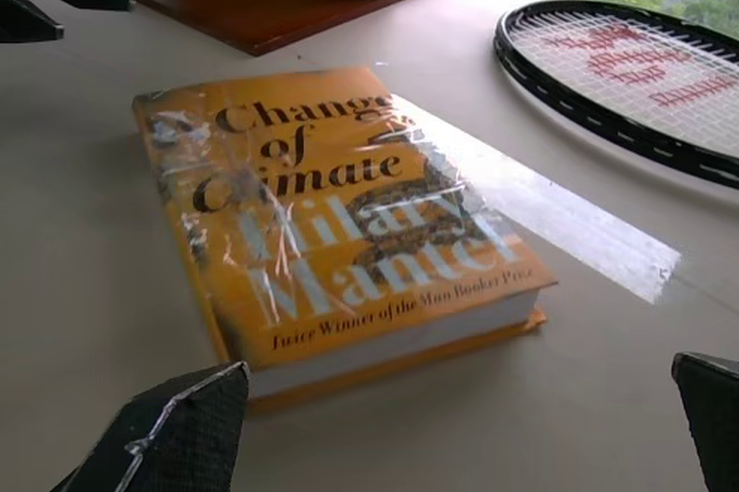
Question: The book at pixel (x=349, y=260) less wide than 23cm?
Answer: yes

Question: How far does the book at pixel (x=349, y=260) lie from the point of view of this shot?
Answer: roughly 25.6cm

